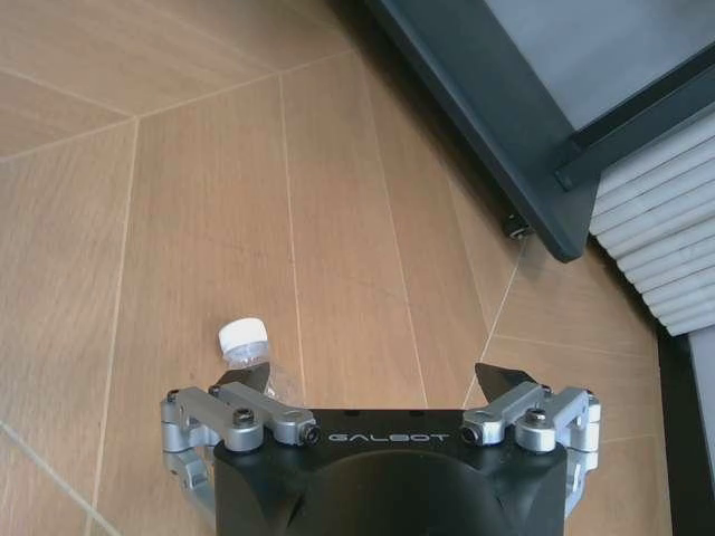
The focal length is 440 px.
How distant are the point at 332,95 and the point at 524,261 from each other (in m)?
0.392

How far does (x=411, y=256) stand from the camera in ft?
1.690

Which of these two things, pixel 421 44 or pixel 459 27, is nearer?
pixel 421 44

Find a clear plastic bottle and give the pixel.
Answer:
(247,345)

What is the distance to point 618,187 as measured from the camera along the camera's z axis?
2.702ft

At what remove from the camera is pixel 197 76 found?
1.368 feet

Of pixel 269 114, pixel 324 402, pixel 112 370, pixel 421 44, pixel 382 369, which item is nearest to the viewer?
pixel 112 370

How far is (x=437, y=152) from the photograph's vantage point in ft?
2.168

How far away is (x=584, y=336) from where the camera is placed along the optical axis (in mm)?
725

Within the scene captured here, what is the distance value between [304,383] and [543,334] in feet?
1.398

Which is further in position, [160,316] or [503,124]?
[503,124]

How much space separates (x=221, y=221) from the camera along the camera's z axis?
14.54 inches

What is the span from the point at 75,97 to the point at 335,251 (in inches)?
9.85

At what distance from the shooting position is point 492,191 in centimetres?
72.5

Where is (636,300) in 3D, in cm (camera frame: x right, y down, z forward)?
(62.5, 6.2, 95.7)

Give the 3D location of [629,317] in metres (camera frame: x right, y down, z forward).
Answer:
(0.570, 0.093, 0.895)

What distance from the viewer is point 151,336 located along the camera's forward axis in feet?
0.973

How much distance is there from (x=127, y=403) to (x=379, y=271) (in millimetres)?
273
